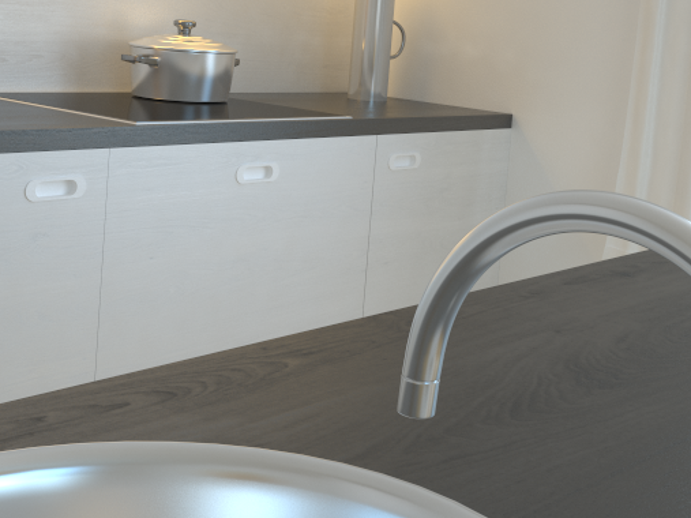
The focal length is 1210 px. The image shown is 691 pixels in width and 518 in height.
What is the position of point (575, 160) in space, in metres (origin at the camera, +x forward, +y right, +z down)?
(3.25, 0.63, -0.27)

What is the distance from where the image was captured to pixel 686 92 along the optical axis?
9.66 feet

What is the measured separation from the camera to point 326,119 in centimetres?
279

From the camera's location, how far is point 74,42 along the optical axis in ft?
9.60

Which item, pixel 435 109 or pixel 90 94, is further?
pixel 435 109

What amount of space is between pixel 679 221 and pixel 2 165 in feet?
6.37

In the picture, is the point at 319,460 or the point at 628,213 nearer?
the point at 628,213

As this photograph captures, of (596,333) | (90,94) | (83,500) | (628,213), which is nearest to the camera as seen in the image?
(628,213)

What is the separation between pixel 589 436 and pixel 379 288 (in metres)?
2.26

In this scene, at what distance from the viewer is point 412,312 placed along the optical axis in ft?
3.56

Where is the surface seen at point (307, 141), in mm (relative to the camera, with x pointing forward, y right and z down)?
(2744, -87, -268)

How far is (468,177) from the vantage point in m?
3.26

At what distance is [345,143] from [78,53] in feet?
2.27

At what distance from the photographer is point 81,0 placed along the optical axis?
9.56 feet

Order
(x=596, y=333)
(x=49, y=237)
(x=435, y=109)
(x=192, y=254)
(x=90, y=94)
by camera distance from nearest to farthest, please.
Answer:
(x=596, y=333) < (x=49, y=237) < (x=192, y=254) < (x=90, y=94) < (x=435, y=109)

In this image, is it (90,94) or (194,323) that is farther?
(90,94)

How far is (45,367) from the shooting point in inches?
91.6

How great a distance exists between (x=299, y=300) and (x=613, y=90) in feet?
3.39

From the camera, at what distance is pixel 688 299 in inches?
47.7

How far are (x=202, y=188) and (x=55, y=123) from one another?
353 mm

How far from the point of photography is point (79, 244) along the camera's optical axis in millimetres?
2324

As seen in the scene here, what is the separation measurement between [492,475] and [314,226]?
2.11 meters

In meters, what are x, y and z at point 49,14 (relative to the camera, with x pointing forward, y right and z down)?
(2.86, -0.70, -0.58)
